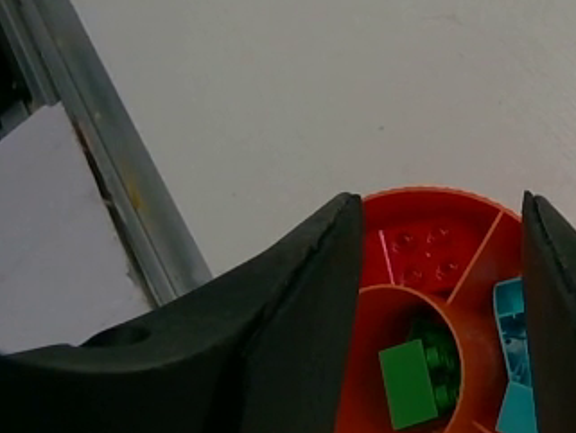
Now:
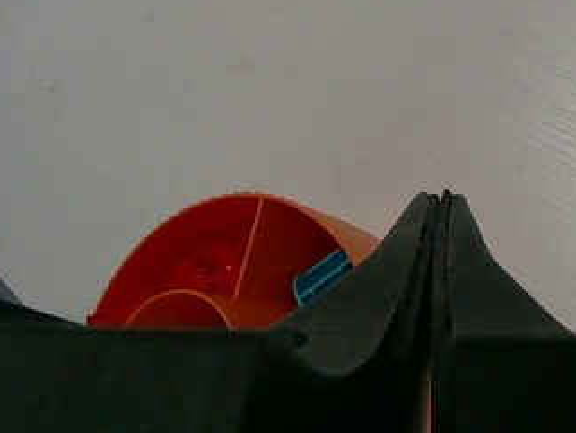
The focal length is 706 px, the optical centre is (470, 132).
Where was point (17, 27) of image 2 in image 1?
out of view
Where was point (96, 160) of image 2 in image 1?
[267, 57]
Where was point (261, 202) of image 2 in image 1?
[500, 214]
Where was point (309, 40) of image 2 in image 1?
[531, 18]
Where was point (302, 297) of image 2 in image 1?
[502, 316]
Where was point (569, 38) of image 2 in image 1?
out of view
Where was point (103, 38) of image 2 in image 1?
out of view
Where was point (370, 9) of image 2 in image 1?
out of view
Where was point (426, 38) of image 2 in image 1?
out of view
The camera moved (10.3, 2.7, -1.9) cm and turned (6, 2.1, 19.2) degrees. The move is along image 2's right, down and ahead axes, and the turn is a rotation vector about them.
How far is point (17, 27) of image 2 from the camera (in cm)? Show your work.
Match in image 1: out of view, so can't triangulate
Estimated depth ≈ 54.3 cm
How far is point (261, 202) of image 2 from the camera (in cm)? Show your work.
Match in image 1: (500, 214)
Lens distortion: small
Without the rotation = (500, 214) rotated by (-6, -2.1, -19.2) degrees = (513, 278)
Parallax in x = 513 − 261 = 252 px
Pixels from centre = 513 − 470 = 43 px
Depth = (focal length × move right − pixels from centre × move ahead) ÷ parallax = (706 × 10.3 − 43 × (-1.9)) ÷ 252 = (7271.8 − (-81.7)) ÷ 252 = 7353.5 ÷ 252 = 29.2 cm
